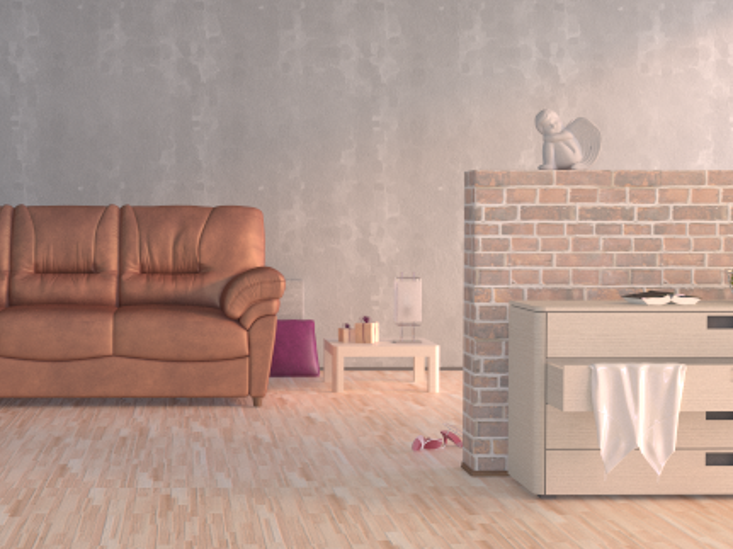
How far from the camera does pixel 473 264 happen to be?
17.3 feet

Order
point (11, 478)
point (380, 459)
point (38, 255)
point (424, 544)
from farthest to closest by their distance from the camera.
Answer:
1. point (38, 255)
2. point (380, 459)
3. point (11, 478)
4. point (424, 544)

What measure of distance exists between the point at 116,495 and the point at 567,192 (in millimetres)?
1849

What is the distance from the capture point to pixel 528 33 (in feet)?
29.3

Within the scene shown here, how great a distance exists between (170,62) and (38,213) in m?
1.46

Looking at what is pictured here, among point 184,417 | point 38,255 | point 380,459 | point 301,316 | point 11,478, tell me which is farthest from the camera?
point 301,316

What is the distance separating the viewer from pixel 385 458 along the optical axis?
5642mm

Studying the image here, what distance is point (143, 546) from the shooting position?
13.3 feet

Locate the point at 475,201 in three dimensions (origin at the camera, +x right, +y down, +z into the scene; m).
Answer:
(0.37, -0.25, 5.24)

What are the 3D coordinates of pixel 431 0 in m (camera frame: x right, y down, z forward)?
(0.37, -1.60, 8.87)

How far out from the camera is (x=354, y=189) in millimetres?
8853

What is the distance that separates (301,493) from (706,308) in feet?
4.62

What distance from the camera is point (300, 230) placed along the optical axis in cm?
882

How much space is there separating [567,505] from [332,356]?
3141 millimetres

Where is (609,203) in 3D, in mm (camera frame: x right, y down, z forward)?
(829, -246, 5293)

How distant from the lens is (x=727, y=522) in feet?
14.9

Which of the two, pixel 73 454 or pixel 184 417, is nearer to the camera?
pixel 73 454

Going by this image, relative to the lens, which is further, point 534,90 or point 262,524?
point 534,90

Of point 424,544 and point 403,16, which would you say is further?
point 403,16

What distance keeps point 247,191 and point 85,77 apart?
1.15 metres

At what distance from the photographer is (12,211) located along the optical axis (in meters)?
7.75

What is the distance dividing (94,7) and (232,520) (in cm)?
493

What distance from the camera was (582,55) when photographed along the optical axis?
8987 mm
